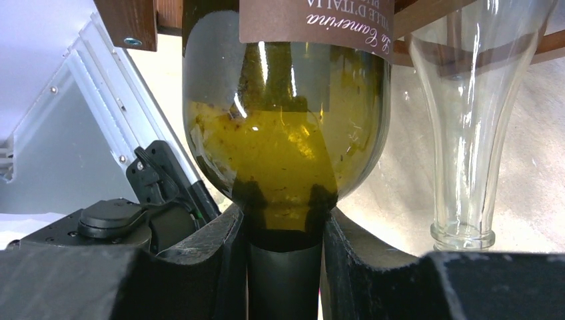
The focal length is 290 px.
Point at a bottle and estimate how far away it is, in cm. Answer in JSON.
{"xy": [285, 99], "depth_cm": 8.1}
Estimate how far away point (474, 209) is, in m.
0.16
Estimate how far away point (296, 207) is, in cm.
9.7
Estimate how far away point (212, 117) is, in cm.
8.8
